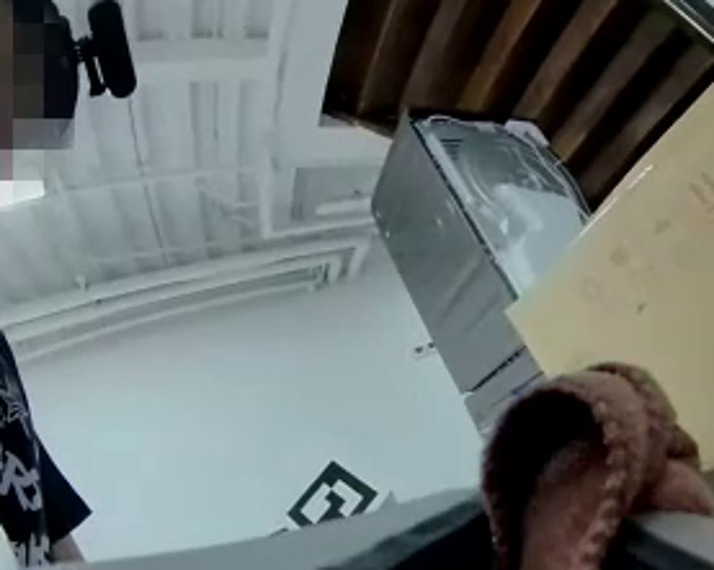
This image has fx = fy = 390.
Q: which one closer to camera, point [663, 6] or point [411, 434]?
A: point [663, 6]
Q: Can you see whether point [583, 331] or point [411, 481] is farther from the camera?
A: point [411, 481]
Q: how about point [351, 117], is it farther than 4.2 metres from the camera
(Y/N)
A: N
Q: Give me the depth of point [186, 359]. Answer in m. No need to be exact. Just the number.
A: 2.7
Q: How much distance separates the camera from point [313, 119] (m)? No need to be exact. Just the number.
A: 2.0
Q: Distance between point [583, 331] and point [411, 481] please
Answer in m. No need to be exact. Just the number.
A: 2.3
